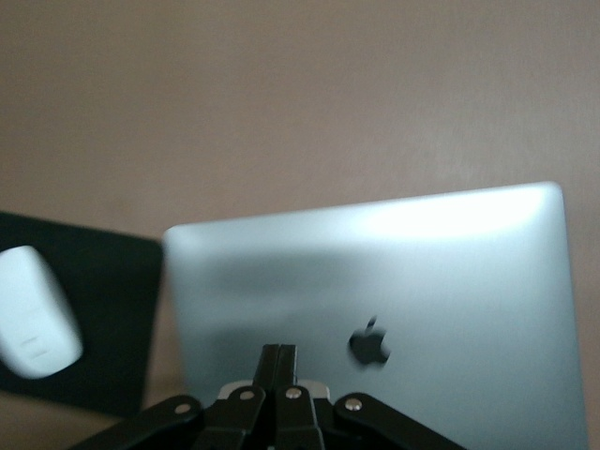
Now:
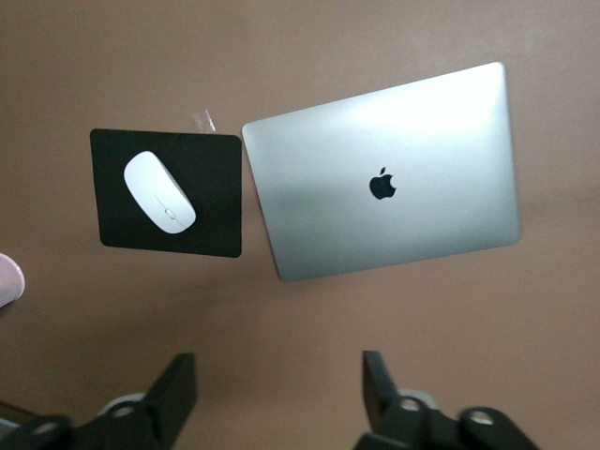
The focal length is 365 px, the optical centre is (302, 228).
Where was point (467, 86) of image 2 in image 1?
[506, 213]
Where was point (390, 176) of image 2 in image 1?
[382, 336]
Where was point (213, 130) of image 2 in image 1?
[126, 229]
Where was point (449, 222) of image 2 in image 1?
[471, 418]
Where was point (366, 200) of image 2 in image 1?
[338, 366]
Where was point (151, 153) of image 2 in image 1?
[31, 250]
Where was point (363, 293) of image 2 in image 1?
out of view
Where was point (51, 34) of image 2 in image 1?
out of view
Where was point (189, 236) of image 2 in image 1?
[66, 381]
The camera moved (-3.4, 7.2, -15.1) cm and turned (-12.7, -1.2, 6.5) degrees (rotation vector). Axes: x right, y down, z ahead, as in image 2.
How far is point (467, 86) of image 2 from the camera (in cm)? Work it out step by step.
In image 1: (506, 213)
Lens distortion: small
Without the rotation = (506, 213) rotated by (12.7, 1.2, -6.5) degrees = (517, 104)
Shift in x = 517 − 467 = 50 px
Pixels from centre = 517 − 302 = 215 px
Depth = (focal length × move right − pixels from centre × move ahead) ÷ shift = (365 × (-3.4) − 215 × (-15.1)) ÷ 50 = (-1241 − (-3246.5)) ÷ 50 = 2005.5 ÷ 50 = 40.1 cm
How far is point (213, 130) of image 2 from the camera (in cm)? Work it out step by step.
In image 1: (126, 229)
Lens distortion: small
Without the rotation = (126, 229) rotated by (12.7, 1.2, -6.5) degrees = (129, 167)
Shift in x = 129 − 213 = -84 px
Pixels from centre = 129 − 302 = -173 px
Depth = (focal length × move right − pixels from centre × move ahead) ÷ shift = (365 × (-3.4) − (-173) × (-15.1)) ÷ (-84) = (-1241 − 2612.3) ÷ (-84) = -3853.3 ÷ (-84) = 45.9 cm
